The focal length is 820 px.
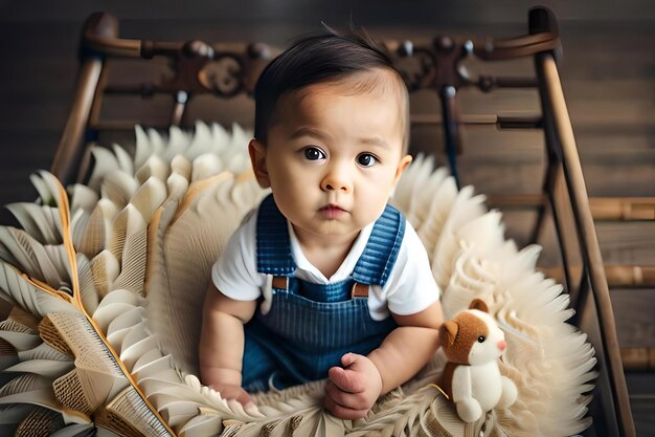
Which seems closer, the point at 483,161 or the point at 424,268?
the point at 424,268

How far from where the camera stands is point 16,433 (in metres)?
0.77

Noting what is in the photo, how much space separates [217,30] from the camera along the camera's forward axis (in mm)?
1315

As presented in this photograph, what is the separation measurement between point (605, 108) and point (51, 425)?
0.96 m

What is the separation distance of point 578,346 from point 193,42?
0.63 meters

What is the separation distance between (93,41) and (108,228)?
35 cm

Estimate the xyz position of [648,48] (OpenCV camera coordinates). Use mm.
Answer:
(516, -273, 1324)

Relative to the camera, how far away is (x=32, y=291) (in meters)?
0.80

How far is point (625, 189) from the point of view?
1242mm

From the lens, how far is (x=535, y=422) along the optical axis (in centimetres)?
78

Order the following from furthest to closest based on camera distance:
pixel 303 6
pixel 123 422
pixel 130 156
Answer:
pixel 303 6 > pixel 130 156 > pixel 123 422

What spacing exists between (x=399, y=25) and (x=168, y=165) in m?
0.49

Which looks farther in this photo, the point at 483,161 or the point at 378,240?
the point at 483,161

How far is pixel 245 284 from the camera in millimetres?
826

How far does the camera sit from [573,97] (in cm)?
134

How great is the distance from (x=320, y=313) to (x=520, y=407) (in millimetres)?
212

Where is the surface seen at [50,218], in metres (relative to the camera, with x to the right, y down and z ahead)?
(-0.29, 0.00, 0.86)

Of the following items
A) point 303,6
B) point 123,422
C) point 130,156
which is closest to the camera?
point 123,422

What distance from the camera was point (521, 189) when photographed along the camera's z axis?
131cm

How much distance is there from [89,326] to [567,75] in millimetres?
908

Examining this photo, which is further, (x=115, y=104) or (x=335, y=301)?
(x=115, y=104)

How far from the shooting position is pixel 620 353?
954mm

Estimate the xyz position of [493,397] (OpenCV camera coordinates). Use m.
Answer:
(0.15, 0.17, 0.76)
